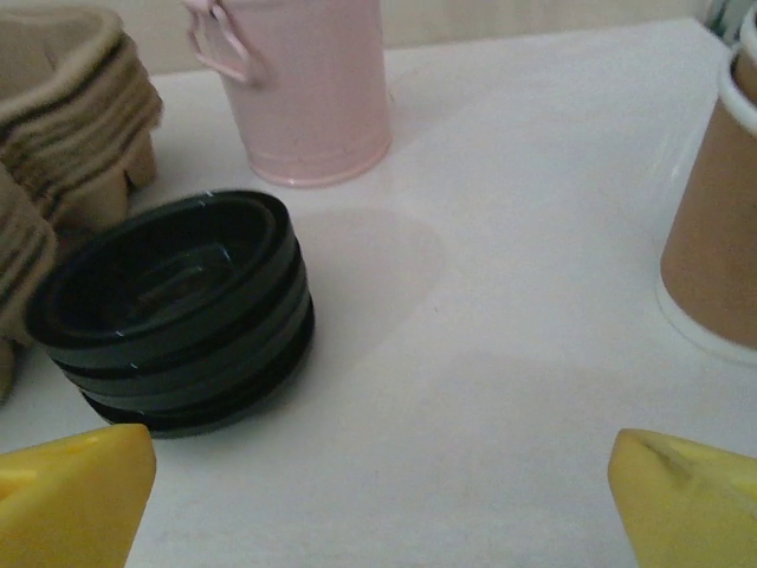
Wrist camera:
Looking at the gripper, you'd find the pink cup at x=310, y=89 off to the left in this shot.
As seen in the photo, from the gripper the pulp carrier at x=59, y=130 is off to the left.
